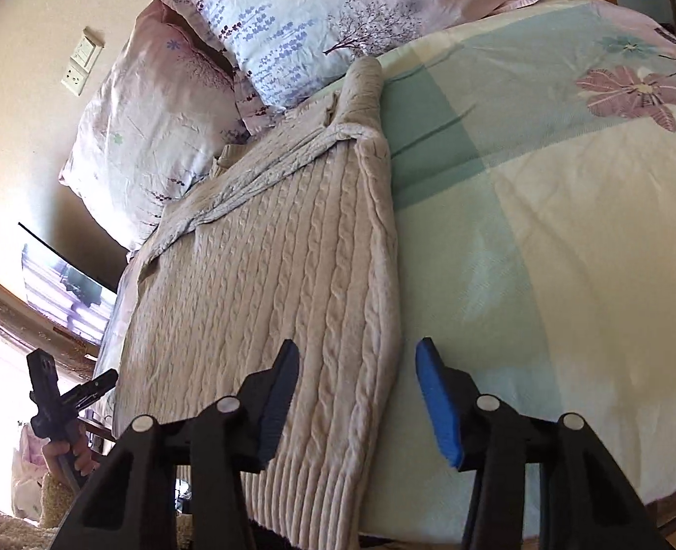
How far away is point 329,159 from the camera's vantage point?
0.250 metres

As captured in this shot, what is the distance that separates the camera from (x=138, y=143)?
417 mm

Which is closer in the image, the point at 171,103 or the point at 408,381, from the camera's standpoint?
the point at 408,381

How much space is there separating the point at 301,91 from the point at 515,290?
0.413m

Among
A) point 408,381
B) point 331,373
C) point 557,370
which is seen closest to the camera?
point 557,370

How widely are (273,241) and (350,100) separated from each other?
0.144 metres

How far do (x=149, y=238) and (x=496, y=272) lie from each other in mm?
747

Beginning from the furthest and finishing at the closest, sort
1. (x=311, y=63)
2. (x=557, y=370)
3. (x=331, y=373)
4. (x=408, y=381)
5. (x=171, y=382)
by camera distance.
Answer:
(x=311, y=63) > (x=171, y=382) > (x=331, y=373) > (x=408, y=381) > (x=557, y=370)

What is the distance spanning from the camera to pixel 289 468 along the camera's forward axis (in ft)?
0.410

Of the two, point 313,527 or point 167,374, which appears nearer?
point 313,527

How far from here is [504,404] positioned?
69 mm

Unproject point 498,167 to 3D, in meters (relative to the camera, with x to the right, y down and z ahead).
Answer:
(0.087, -0.059, 0.141)

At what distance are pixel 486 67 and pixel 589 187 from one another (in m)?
0.175

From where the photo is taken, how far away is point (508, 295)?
0.355 ft

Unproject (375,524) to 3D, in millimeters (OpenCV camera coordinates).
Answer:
(13, 100, 91)

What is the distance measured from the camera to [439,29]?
278mm

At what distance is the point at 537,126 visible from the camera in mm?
136

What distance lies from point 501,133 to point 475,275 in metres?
0.100

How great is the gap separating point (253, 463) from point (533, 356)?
9.8 cm

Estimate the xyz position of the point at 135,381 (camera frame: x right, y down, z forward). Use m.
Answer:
(-0.256, 0.132, 0.299)

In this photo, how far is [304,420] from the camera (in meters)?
0.135

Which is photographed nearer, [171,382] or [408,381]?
[408,381]

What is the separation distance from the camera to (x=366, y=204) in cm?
18.3
